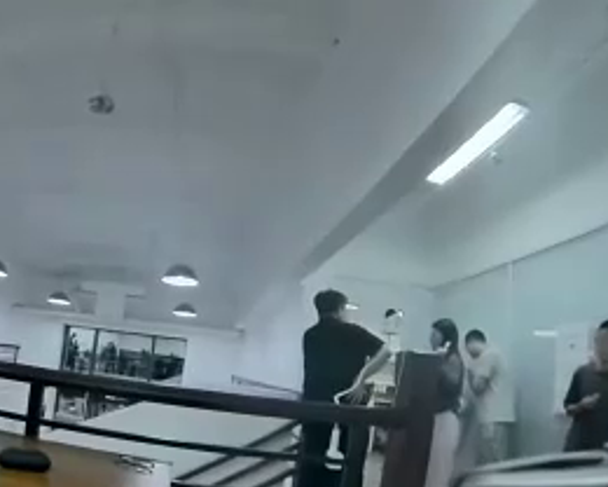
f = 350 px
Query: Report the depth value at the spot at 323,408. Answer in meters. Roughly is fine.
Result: 1.4
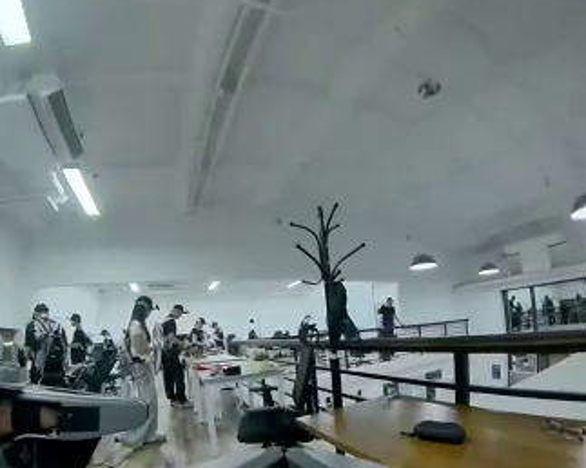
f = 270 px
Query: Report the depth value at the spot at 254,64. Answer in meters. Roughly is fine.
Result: 2.6
